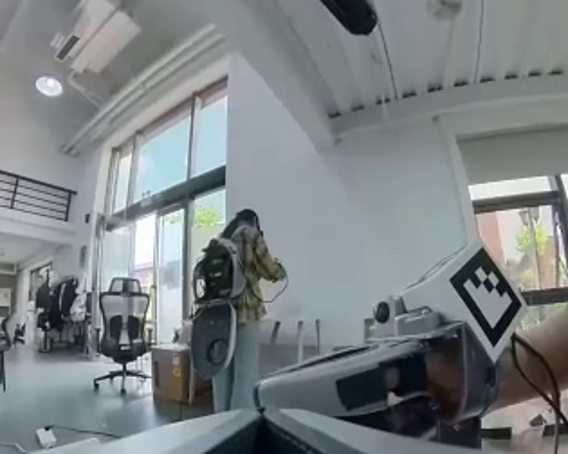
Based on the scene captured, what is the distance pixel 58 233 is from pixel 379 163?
594.9cm

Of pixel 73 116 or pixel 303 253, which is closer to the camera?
pixel 303 253

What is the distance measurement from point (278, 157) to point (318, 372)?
2.836 m

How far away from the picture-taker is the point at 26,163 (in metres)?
4.227

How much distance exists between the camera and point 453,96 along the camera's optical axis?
212.5cm

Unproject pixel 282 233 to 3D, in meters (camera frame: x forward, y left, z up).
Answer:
(2.630, 0.016, -0.058)

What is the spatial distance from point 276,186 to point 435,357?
269.0cm

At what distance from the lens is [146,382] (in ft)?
7.813

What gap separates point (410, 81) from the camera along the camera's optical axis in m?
2.155

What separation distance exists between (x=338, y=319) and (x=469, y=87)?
231.2 centimetres

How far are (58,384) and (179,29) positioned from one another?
16.988ft

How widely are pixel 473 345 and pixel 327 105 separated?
262.3 centimetres

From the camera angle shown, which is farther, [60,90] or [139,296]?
[60,90]

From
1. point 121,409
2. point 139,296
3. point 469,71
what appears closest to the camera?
point 121,409

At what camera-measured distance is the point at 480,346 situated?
131 millimetres

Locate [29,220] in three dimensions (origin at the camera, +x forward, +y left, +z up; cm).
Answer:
(410.7, 496.5, 33.3)

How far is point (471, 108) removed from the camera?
2091mm

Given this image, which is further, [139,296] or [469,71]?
[139,296]

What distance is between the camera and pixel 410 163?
227.6 centimetres

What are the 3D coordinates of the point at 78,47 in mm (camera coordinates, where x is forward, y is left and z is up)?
(3442, 3208, 3114)

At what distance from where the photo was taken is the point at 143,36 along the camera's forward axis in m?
3.798

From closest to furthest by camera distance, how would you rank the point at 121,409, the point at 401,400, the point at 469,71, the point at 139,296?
the point at 401,400, the point at 121,409, the point at 469,71, the point at 139,296

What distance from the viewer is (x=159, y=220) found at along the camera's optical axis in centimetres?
398.8
